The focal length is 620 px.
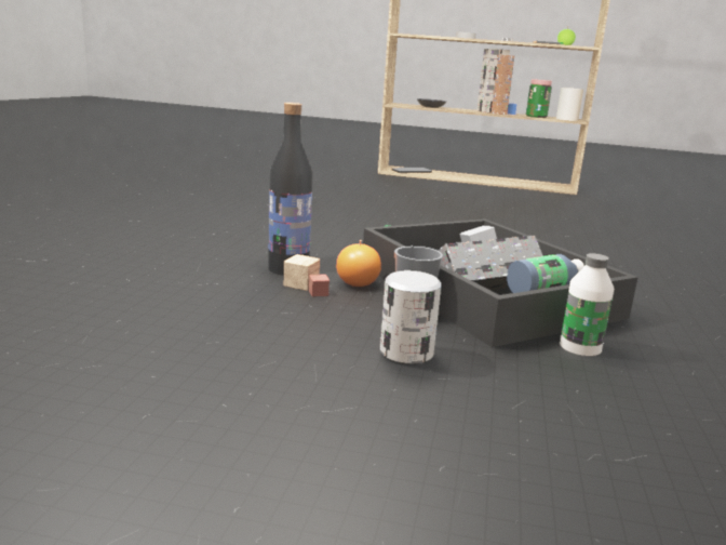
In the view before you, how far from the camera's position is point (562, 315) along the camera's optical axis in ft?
3.122

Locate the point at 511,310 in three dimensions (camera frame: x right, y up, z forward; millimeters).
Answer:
(215, -56, 894)

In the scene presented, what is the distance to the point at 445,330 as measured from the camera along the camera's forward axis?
0.947 m

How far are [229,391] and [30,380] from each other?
230 millimetres

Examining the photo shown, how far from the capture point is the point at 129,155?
2.271m

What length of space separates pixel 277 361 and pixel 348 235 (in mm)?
650

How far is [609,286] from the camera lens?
86.7 centimetres

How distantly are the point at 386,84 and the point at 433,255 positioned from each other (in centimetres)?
131.7

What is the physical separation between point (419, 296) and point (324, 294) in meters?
0.291

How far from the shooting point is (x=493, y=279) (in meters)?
1.057

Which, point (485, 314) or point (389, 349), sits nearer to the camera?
point (389, 349)

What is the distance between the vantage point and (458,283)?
0.954 metres

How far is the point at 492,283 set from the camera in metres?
1.082

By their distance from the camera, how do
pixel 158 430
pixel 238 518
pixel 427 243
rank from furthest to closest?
pixel 427 243 → pixel 158 430 → pixel 238 518

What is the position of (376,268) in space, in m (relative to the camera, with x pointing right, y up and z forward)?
(0.024, 0.007, 1.083)

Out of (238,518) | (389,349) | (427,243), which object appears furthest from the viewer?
(427,243)

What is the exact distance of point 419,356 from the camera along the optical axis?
2.708 feet

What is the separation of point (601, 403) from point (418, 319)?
249 mm

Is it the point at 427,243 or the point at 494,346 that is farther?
the point at 427,243

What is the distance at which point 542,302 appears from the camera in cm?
92.1

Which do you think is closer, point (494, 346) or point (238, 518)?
point (238, 518)

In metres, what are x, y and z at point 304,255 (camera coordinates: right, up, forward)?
(-0.107, 0.031, 1.144)

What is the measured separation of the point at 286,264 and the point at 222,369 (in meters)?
0.317
